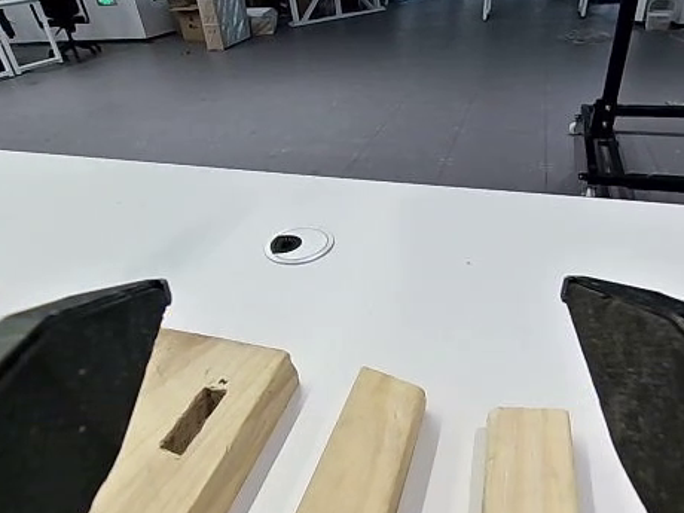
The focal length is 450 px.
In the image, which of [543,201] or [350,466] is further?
[543,201]

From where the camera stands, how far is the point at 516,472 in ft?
0.61

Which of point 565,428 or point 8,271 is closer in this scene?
point 565,428

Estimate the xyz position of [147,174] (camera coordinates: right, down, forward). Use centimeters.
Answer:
(-23.5, -9.9, 55.8)

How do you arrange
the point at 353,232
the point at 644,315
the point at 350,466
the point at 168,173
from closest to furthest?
the point at 644,315 → the point at 350,466 → the point at 353,232 → the point at 168,173

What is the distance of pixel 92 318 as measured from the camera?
74 millimetres

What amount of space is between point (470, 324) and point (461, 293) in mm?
32

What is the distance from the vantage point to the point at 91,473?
2.77 inches

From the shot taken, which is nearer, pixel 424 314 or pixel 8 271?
pixel 424 314

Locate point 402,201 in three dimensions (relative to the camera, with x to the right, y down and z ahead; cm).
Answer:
(5.9, -5.4, 43.9)

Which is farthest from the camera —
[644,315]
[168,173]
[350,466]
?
[168,173]

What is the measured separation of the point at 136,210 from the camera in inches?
18.84

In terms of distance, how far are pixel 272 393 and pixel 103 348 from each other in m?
0.17

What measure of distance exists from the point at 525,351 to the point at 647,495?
0.682ft

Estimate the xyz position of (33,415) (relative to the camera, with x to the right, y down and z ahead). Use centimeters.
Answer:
(-4.1, 2.1, 6.1)

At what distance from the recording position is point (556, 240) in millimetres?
361

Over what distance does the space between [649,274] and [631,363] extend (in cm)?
29.4

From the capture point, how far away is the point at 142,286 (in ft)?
0.29

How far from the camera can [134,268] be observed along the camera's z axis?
1.264ft

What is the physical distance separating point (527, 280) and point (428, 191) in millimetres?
160

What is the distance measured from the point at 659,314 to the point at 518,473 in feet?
0.48

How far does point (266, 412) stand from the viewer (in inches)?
9.17

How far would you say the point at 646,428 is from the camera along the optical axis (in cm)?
7.0
